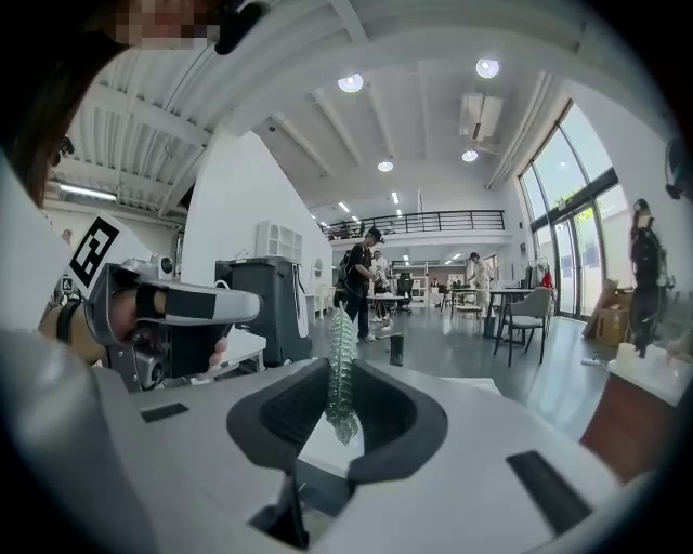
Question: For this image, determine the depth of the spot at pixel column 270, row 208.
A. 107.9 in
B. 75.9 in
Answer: A.

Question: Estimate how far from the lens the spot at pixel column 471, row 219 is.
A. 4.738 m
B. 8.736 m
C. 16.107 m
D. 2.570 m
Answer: A.

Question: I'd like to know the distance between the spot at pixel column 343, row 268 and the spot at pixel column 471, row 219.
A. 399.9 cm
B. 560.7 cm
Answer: B.

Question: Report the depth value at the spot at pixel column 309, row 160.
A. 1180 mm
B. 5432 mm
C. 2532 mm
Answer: B.

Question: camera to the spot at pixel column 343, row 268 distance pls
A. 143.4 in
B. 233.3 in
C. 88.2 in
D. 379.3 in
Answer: C.

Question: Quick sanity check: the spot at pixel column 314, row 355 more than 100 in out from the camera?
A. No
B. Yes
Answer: A.

